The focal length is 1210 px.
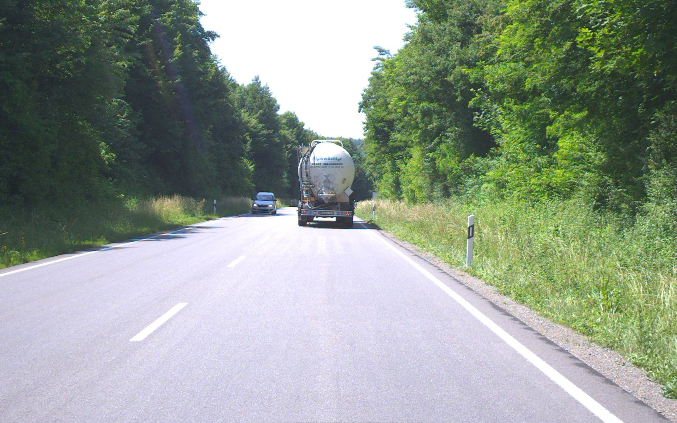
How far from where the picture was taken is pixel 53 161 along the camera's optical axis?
143 ft

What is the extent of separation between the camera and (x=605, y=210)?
31.7 metres

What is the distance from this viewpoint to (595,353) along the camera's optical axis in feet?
38.5

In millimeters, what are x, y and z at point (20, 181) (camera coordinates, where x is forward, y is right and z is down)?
(42760, -11183, -927)

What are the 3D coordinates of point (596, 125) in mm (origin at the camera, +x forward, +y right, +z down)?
(32574, 7018, -2182)

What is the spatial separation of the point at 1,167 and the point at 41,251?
1082 cm

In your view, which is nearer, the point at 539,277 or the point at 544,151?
the point at 539,277

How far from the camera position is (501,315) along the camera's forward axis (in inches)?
586

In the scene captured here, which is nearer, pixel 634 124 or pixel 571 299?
pixel 571 299

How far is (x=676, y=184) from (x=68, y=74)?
3136 centimetres

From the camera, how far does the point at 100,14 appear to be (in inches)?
1832

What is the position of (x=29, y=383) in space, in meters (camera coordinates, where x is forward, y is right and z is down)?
(9.51, -2.42, 1.38)

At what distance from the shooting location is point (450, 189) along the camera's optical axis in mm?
70990

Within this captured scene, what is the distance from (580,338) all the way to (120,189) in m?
48.9

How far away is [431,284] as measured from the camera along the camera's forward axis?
1972 centimetres

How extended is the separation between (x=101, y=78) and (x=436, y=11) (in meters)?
18.7

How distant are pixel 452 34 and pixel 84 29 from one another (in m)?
18.5

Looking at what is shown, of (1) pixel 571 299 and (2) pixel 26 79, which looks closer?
(1) pixel 571 299

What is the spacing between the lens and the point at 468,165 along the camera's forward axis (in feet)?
198

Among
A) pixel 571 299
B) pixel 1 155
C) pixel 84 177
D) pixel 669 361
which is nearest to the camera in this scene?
pixel 669 361

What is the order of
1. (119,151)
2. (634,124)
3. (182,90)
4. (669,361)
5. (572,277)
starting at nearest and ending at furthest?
(669,361) → (572,277) → (634,124) → (119,151) → (182,90)

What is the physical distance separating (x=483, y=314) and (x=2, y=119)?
28618mm

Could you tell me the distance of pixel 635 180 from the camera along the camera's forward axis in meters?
27.2
